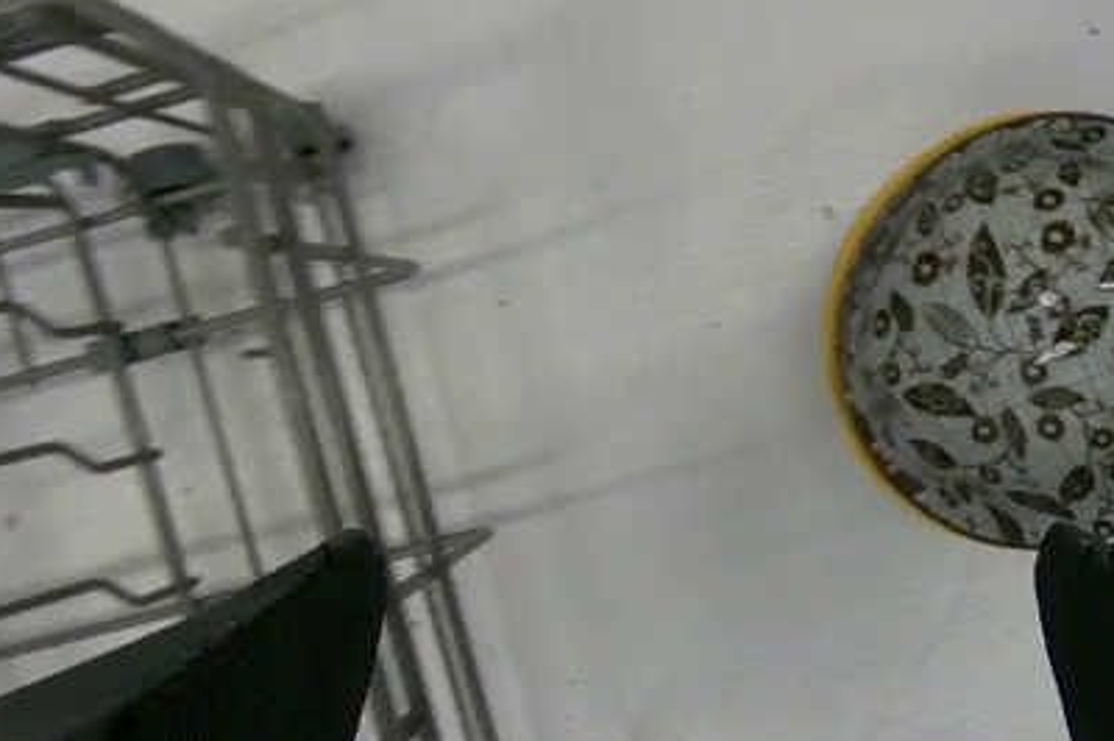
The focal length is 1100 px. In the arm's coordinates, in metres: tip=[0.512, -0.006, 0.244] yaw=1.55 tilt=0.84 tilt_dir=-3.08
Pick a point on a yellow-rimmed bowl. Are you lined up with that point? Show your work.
Yellow-rimmed bowl: at (850, 274)
Where the gripper would land if it went straight down: (779, 420)
Error right in the picture ≈ 0.022 m
Error up in the picture ≈ 0.045 m
Picture right, in the arm's axes = (cos(yaw), sin(yaw)) = (cos(1.55), sin(1.55)) = (0.021, 1.000)
Picture up, in the arm's axes = (-sin(yaw), cos(yaw)) = (-1.000, 0.021)
Move = error right × picture right + error up × picture up = 0.022 × (0.021, 1.000) + 0.045 × (-1.000, 0.021) = (-0.045, 0.023) m
Target = tip + move = (0.512, -0.006) + (-0.045, 0.023) = (0.467, 0.017) m
Length of the move = √((-0.045)² + 0.023²) = 0.051 m
Lined up (within 0.02 m)? 0.051 ≥ 0.02, so no
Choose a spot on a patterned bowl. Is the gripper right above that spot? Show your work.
Patterned bowl: at (1054, 327)
Where the gripper would land if it went straight down: (779, 420)
Error right in the picture ≈ 0.083 m
Error up in the picture ≈ 0.031 m
Picture right, in the arm's axes = (cos(yaw), sin(yaw)) = (cos(1.55), sin(1.55)) = (0.021, 1.000)
Picture up, in the arm's axes = (-sin(yaw), cos(yaw)) = (-1.000, 0.021)
Move = error right × picture right + error up × picture up = 0.083 × (0.021, 1.000) + 0.031 × (-1.000, 0.021) = (-0.029, 0.084) m
Target = tip + move = (0.512, -0.006) + (-0.029, 0.084) = (0.483, 0.078) m
Length of the move = √((-0.029)² + 0.084²) = 0.089 m
Lined up (within 0.02 m)? 0.089 ≥ 0.02, so no
